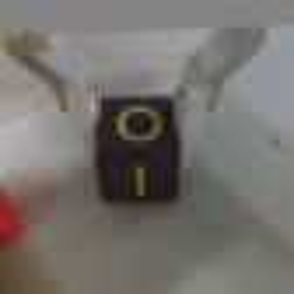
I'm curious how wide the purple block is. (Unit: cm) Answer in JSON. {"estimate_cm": 3.3}
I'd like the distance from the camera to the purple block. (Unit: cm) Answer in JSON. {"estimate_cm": 15.6}
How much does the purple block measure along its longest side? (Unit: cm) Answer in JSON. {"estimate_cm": 4.9}
